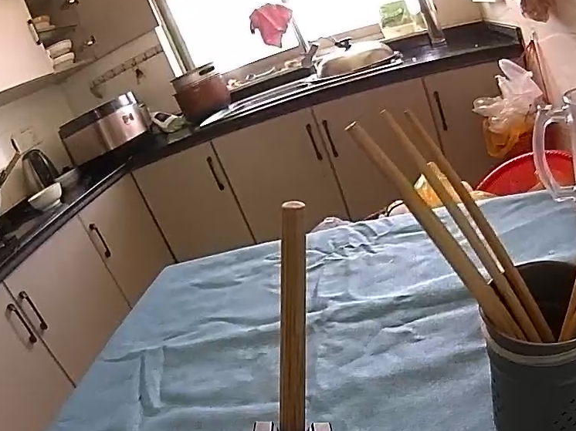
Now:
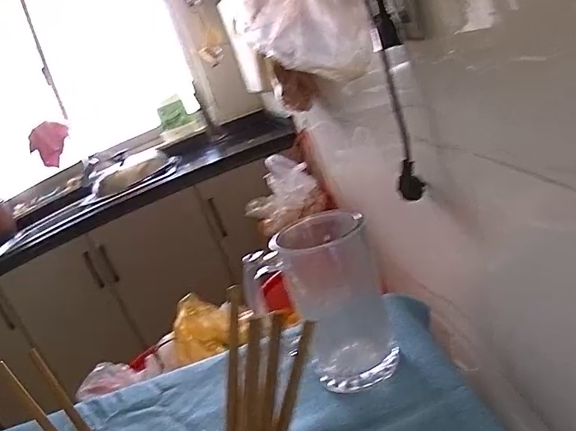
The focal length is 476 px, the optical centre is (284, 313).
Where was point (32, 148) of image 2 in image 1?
[253, 27]
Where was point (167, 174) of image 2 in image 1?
[394, 64]
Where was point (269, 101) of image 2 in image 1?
[493, 12]
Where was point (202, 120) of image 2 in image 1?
[424, 22]
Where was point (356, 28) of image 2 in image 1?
out of view
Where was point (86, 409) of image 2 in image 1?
[351, 229]
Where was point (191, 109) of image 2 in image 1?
[413, 10]
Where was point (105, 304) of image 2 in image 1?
[320, 176]
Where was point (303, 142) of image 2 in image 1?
[531, 53]
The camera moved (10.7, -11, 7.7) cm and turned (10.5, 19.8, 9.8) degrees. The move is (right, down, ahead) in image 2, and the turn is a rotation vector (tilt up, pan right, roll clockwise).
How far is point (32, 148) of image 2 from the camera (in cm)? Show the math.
Match in image 1: (253, 27)
Lens distortion: too large to triangulate
Depth by eye ≈ 150.3 cm
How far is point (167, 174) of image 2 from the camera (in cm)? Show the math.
Match in image 1: (394, 64)
Lens distortion: too large to triangulate
Depth by eye ≈ 141.0 cm
